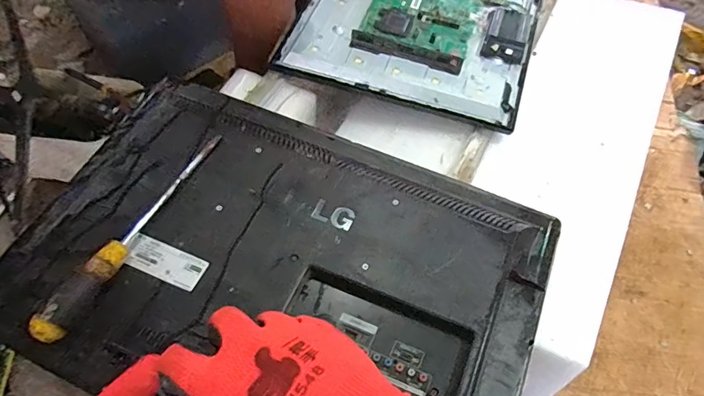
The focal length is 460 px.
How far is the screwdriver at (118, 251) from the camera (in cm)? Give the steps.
Opposite edges: (222, 138), (31, 338)
Physical size parallel to the image plane: about 32.0 cm
Size in pixels = sqrt((222 - 31)^2 + (338 - 138)^2) = 277 px
Distance from the camera = focal length * physical size / size in pixels = 460 * 32.0 / 277 = 53.1 cm
